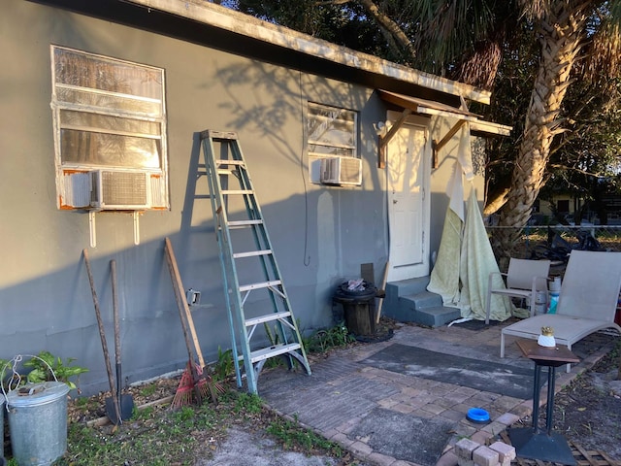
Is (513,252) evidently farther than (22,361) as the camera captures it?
Yes

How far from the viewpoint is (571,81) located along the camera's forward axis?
735 cm

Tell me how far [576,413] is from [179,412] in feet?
10.3

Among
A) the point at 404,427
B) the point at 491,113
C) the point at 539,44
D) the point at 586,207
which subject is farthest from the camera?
the point at 586,207

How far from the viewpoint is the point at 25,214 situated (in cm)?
336

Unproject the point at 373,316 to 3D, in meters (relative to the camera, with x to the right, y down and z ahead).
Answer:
(0.78, 1.05, 5.46)

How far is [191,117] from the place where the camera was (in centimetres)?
430

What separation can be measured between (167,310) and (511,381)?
129 inches

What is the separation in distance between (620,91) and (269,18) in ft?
24.4

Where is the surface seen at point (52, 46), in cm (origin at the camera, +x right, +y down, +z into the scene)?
(-206, -149, 349)

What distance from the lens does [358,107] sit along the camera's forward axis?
5938 mm

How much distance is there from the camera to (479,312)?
632cm

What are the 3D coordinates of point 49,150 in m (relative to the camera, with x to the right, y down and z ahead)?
(-2.08, -0.65, 3.47)

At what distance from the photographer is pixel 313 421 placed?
10.8 feet

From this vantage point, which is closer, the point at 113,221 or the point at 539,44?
the point at 113,221

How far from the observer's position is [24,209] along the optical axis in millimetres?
3357

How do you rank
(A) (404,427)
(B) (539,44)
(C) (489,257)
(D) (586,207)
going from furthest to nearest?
(D) (586,207) → (B) (539,44) → (C) (489,257) → (A) (404,427)

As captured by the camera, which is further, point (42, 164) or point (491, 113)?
point (491, 113)

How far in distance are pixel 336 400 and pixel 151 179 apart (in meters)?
2.57

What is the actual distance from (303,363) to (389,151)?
3.50 metres

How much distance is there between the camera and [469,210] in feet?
21.8

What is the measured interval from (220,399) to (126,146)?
239 cm

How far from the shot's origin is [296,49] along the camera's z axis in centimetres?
455
